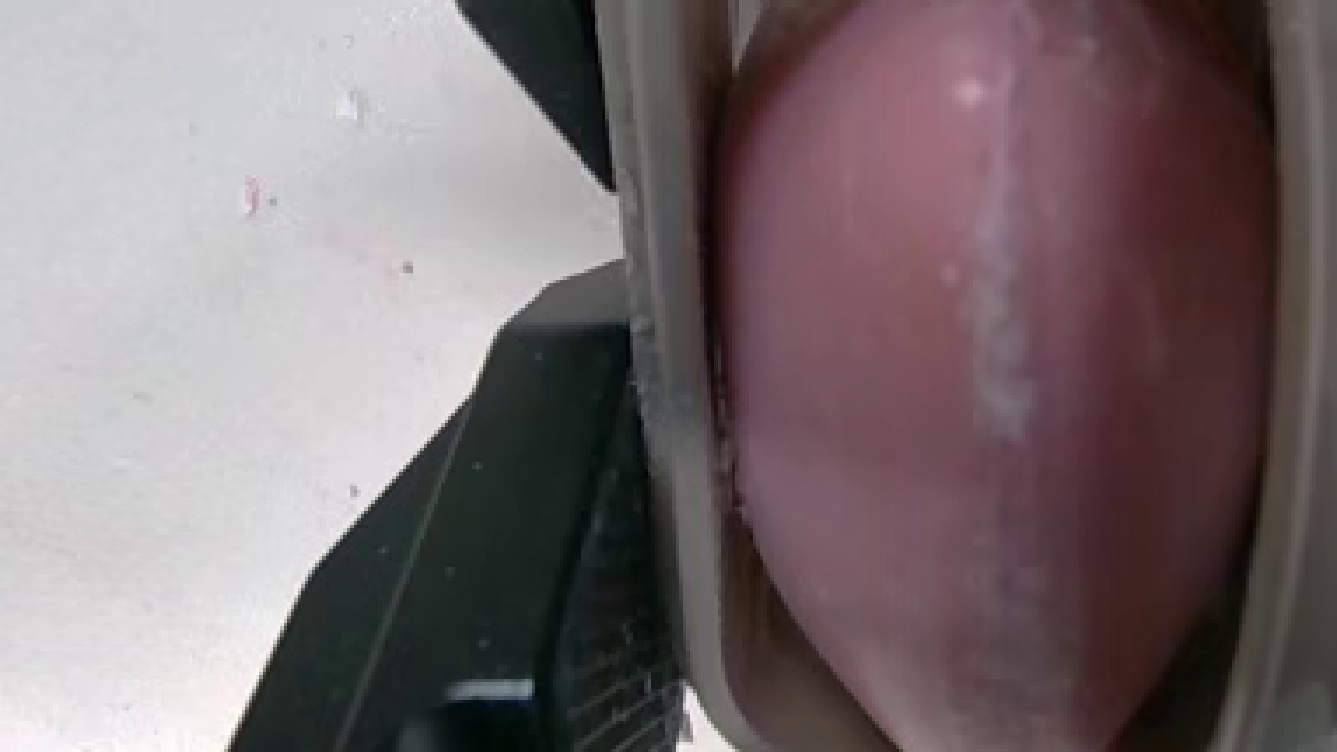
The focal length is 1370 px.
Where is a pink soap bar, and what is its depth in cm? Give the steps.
Pixel: (995, 176)
Opposite edges: (719, 230), (1272, 230)
Span in pixels = 1272 - 719 = 553 px
Physical span ≈ 2.4 cm
Distance from the camera = focal length * physical span / span in pixels = 1370 * 2.4 / 553 = 5.9 cm
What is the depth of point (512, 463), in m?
0.064
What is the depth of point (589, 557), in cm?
6.0
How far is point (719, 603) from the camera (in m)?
0.070
